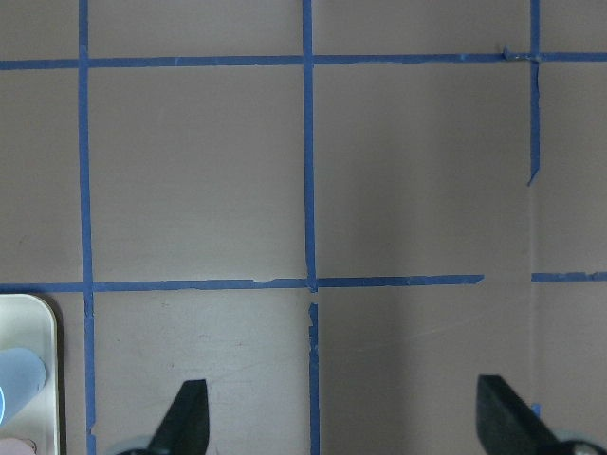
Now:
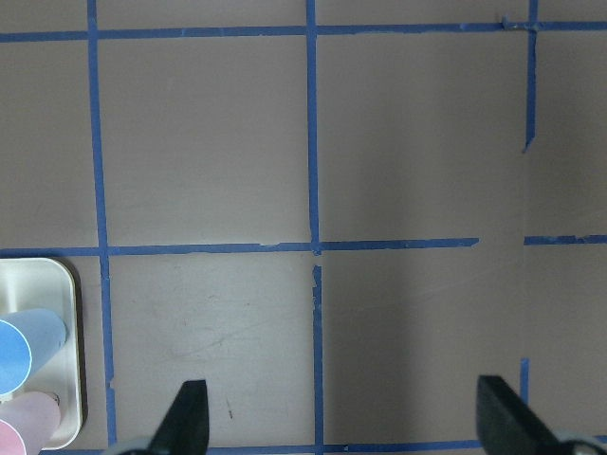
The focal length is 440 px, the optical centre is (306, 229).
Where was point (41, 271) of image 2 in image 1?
[21, 308]
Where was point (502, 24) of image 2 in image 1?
[503, 54]
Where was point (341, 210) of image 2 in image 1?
[339, 245]
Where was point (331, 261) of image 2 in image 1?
[328, 298]
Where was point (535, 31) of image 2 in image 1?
[537, 62]
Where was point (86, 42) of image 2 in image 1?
[77, 70]
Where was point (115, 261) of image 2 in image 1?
[100, 297]
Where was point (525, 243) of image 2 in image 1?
[533, 280]
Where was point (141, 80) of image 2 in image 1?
[132, 109]
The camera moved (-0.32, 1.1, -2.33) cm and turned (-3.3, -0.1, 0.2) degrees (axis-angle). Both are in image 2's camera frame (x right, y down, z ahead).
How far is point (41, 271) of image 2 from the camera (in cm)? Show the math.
Same point in image 1: (21, 308)
Lens distortion: small
Without the rotation = (21, 308) rotated by (3.3, 0.1, -0.2) degrees = (25, 283)
Disparity in x = 25 - 41 = -16 px
Pixels from centre = 25 - 306 = -281 px
Depth = (focal length * move right - pixels from centre * move ahead) / disparity = (440 * (-0.32) - (-281) * (-2.33)) / (-16) = (-140.8 - 654.73) / (-16) = -795.53 / (-16) = 49.7 cm
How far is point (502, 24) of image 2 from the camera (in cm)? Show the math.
Same point in image 1: (503, 54)
Lens distortion: small
Without the rotation = (503, 54) rotated by (3.3, 0.1, -0.2) degrees = (508, 23)
Disparity in x = 508 - 502 = 6 px, too small to triangulate
Estimated depth ~ 48.3 cm
